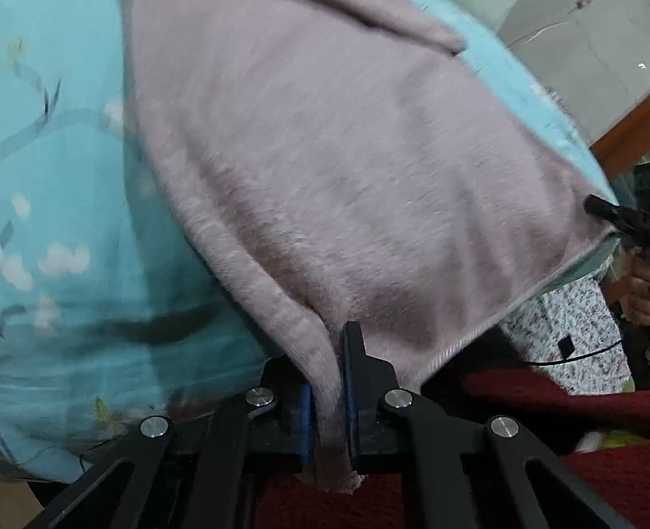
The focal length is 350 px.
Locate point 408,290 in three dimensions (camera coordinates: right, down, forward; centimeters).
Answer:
(4.1, 1.3, 16.7)

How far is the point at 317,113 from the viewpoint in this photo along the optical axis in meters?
0.192

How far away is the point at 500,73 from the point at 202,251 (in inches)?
26.39

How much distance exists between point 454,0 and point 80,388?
3.389 feet

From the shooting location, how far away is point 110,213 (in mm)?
103

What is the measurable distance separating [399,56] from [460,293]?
0.258 metres

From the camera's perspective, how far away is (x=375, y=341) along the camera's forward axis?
15.3 centimetres

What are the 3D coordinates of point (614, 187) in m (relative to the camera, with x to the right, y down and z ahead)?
(1.643, -0.403, 1.406)

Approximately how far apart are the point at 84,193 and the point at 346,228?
11.5 cm

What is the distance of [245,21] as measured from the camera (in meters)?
0.192

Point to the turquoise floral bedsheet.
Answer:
(0,145)

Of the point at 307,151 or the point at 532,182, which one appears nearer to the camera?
the point at 307,151

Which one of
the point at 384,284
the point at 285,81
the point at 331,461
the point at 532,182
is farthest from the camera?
the point at 532,182

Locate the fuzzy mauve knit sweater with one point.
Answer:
[336, 134]

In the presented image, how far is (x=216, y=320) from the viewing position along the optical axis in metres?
0.128

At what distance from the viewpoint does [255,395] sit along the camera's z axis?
3.20 inches

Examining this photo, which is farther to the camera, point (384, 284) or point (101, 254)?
point (384, 284)

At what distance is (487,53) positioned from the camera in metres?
0.565

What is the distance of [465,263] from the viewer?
194 mm
